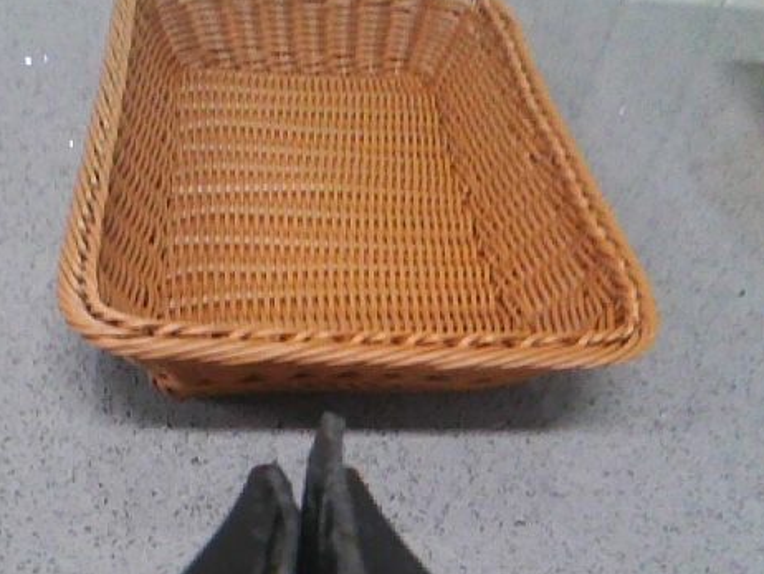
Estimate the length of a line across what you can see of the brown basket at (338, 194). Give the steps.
Actual size ~ 24.2 cm
Opposite edges: (76, 187), (594, 187)
Size in the image = 594 - 76 = 518 px
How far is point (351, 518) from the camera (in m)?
0.099
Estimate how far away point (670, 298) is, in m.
0.445
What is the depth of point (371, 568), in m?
0.088
